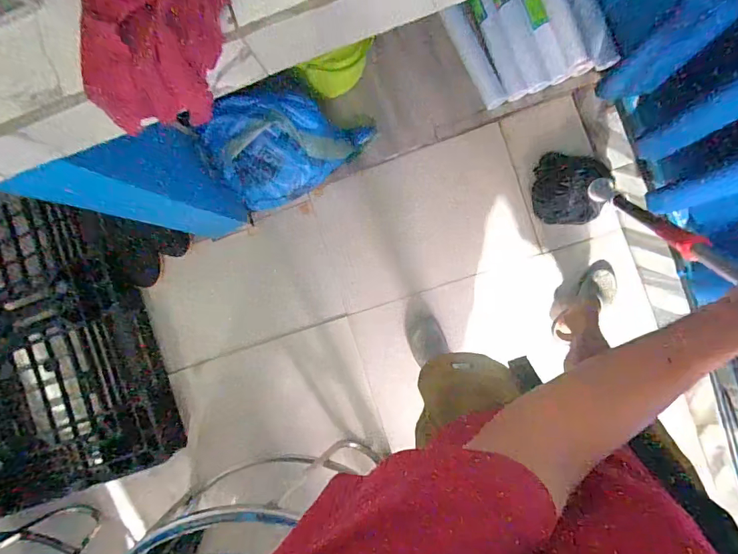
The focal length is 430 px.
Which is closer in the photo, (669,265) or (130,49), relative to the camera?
(130,49)

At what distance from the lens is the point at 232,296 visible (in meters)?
1.371

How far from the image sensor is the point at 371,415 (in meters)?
1.290

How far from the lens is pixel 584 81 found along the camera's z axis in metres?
1.224

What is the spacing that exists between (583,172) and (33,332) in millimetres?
1605

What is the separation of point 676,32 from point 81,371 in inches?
68.27

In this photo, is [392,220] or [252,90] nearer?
[252,90]

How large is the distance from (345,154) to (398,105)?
0.714 feet

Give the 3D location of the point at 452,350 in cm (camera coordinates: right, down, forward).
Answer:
(23.8, 20.7, 122.7)

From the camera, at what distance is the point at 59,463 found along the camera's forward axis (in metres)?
1.221

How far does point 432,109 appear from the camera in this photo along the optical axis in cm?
129.1

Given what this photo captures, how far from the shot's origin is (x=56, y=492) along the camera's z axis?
4.010 ft

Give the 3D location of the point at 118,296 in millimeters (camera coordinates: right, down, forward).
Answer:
(-730, 58, 1264)

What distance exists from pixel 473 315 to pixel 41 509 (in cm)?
132.3

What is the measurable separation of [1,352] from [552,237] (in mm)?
1602

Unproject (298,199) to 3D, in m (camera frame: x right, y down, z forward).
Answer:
(-0.185, -0.204, 1.135)

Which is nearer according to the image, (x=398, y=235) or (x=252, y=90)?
(x=252, y=90)

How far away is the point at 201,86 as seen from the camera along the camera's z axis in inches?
20.81

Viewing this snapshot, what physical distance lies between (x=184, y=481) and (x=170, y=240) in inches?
28.48

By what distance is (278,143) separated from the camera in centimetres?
102.3

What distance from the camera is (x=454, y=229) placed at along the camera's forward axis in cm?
131.0

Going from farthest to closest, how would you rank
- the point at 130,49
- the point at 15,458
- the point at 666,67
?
the point at 15,458
the point at 666,67
the point at 130,49

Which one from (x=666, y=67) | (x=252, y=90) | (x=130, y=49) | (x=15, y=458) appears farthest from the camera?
(x=15, y=458)
